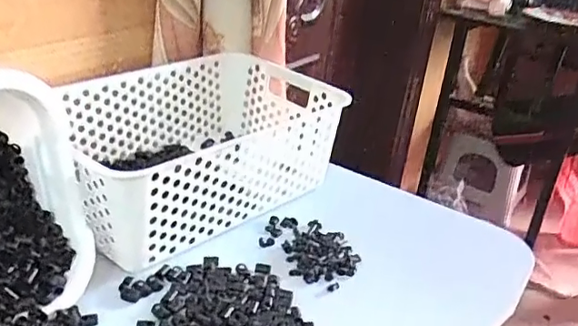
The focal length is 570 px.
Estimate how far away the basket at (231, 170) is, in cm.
62.5
